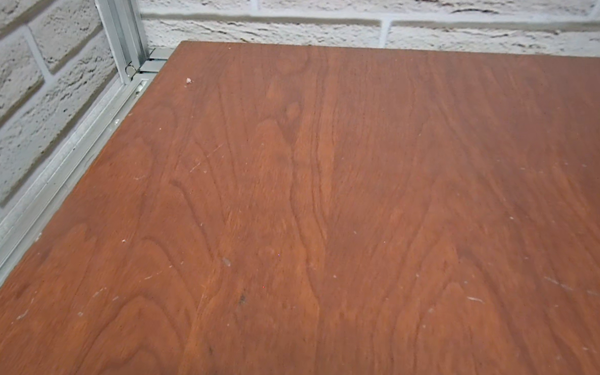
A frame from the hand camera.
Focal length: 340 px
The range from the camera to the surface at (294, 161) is 26.9 centimeters.
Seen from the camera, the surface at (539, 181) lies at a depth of 26.4 centimeters.
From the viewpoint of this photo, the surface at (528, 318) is 18.8 centimeters away.
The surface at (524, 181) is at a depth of 26.3 centimeters.
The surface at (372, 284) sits 19.6 centimeters from the camera.
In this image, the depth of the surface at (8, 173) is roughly 27.0 centimeters.
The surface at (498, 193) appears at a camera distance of 25.3 centimeters.
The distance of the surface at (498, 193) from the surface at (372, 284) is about 11.6 centimeters.
